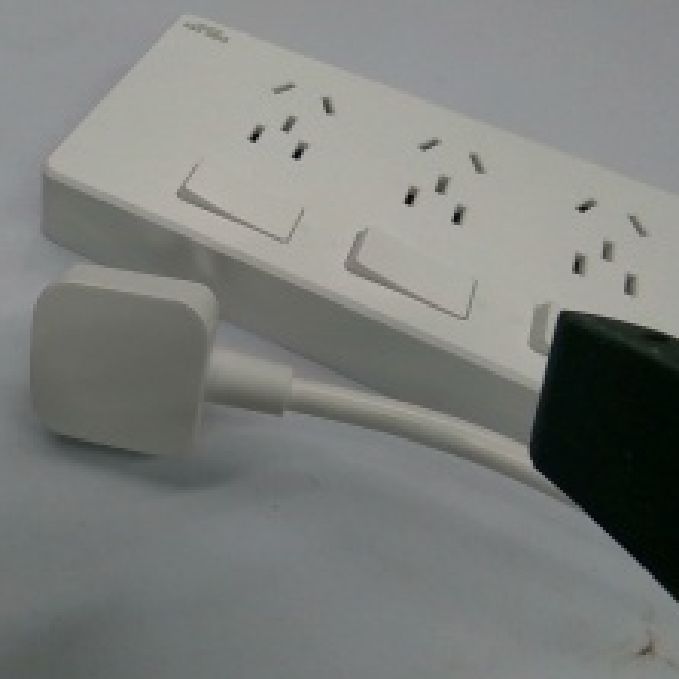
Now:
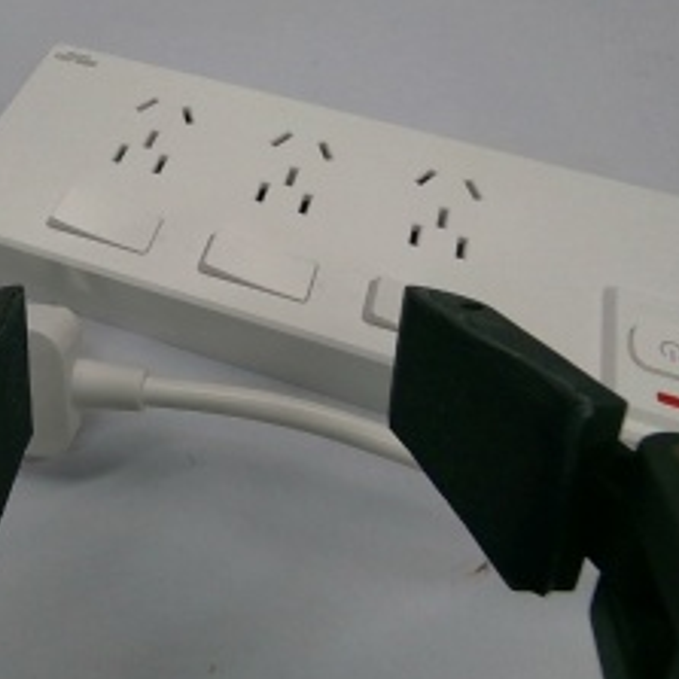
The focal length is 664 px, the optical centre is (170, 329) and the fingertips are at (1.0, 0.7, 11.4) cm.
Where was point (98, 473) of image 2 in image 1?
[208, 482]
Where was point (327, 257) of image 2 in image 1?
[486, 274]
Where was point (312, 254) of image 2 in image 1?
[469, 268]
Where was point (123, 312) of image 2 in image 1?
[243, 304]
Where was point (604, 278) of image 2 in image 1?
out of view
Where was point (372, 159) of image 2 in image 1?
[528, 179]
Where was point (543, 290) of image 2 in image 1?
out of view
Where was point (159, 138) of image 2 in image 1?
[298, 124]
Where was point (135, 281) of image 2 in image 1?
[274, 270]
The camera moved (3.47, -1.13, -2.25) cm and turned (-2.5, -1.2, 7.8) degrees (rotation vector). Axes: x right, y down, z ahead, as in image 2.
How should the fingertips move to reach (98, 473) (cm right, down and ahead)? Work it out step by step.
In image 1: (208, 482)
Lens distortion: small
Corrected for the turn = (208, 482) rotated by (2.5, 1.2, -7.8) degrees = (240, 445)
Parallax in x = 240 - 98 = 142 px
Pixels from centre = 240 - 170 = 70 px
Depth = (focal length * move right - pixels from centre * move ahead) / parallax = (664 * 3.47 - 70 * (-2.25)) / 142 = (2304.08 - (-157.5)) / 142 = 2461.58 / 142 = 17.3 cm
Right of the camera = (x - centre x) * depth / focal length = (98 - 170) * 17.3 / 664 = -1.9 cm
Down from the camera = (y - centre y) * depth / focal length = (473 - 329) * 17.3 / 664 = 3.8 cm
Offset = (right, down, depth) - fingertips = (-1.9, 3.8, 17.3) - (1.0, 0.7, 11.4) = (-2.9, 3.1, 5.9) cm
Between the fingers? no
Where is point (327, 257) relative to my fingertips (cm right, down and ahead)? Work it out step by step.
In image 1: (486, 274)
Lens distortion: small
Corrected for the turn = (486, 274) rotated by (2.5, 1.2, -7.8) degrees = (493, 200)
Parallax in x = 493 - 327 = 166 px
Pixels from centre = 493 - 170 = 323 px
Depth = (focal length * move right - pixels from centre * move ahead) / parallax = (664 * 3.47 - 323 * (-2.25)) / 166 = (2304.08 - (-726.75)) / 166 = 3030.83 / 166 = 18.3 cm
Right of the camera = (x - centre x) * depth / focal length = (327 - 170) * 18.3 / 664 = 4.3 cm
Down from the camera = (y - centre y) * depth / focal length = (257 - 329) * 18.3 / 664 = -2.0 cm
Offset = (right, down, depth) - fingertips = (4.3, -2.0, 18.3) - (1.0, 0.7, 11.4) = (3.3, -2.7, 6.9) cm
Between the fingers? no
